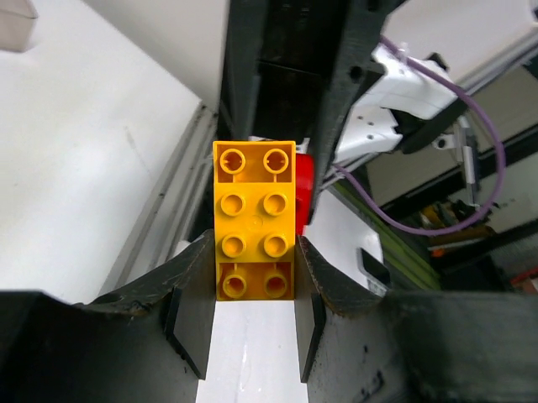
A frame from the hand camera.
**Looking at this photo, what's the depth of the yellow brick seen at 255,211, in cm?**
13.4

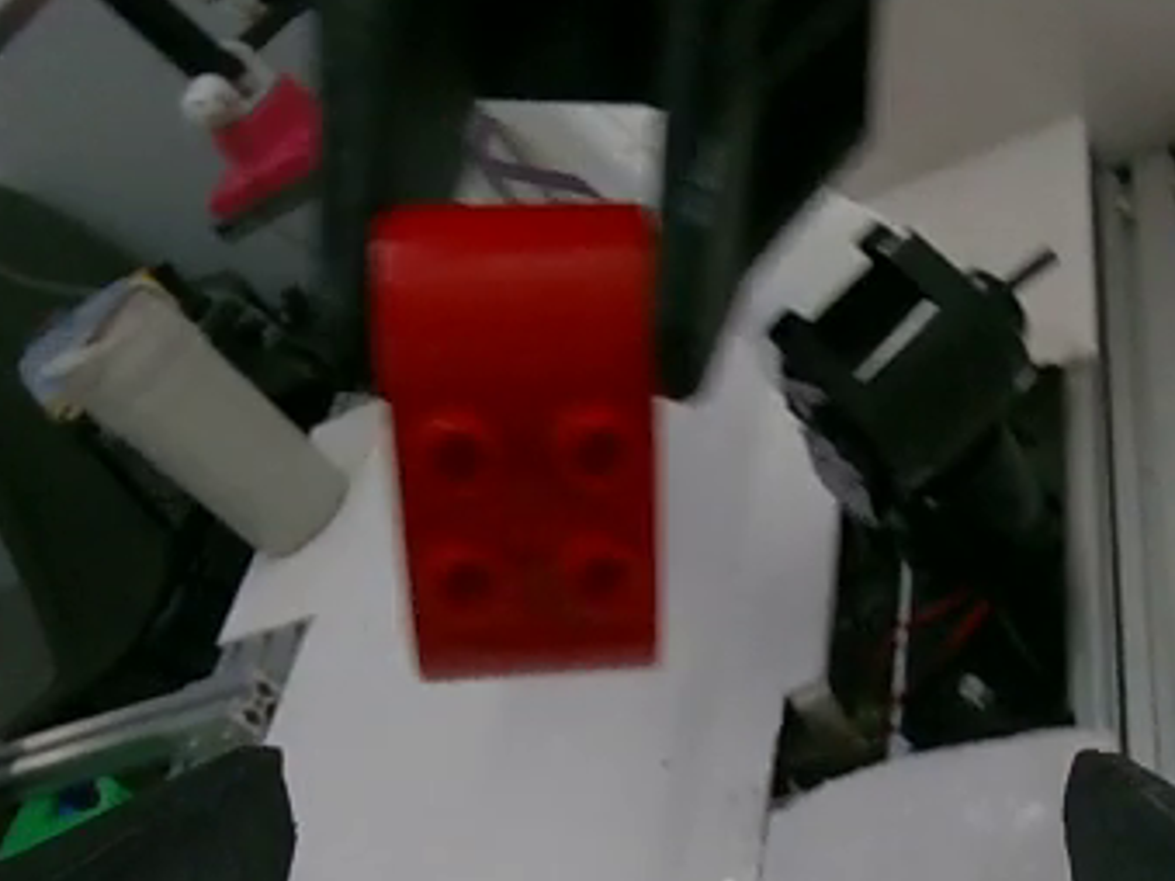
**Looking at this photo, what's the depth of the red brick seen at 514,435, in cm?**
16.1

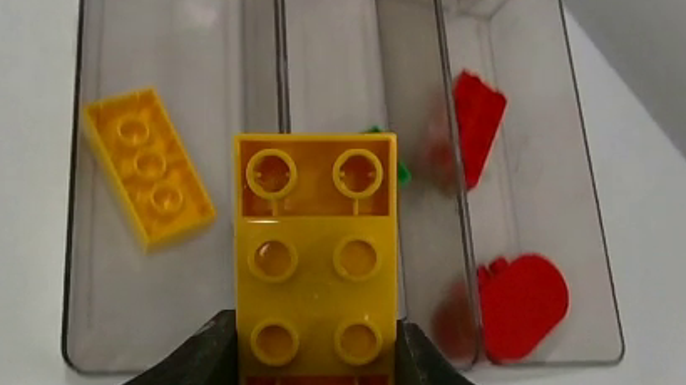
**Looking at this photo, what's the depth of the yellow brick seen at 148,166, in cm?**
27.2

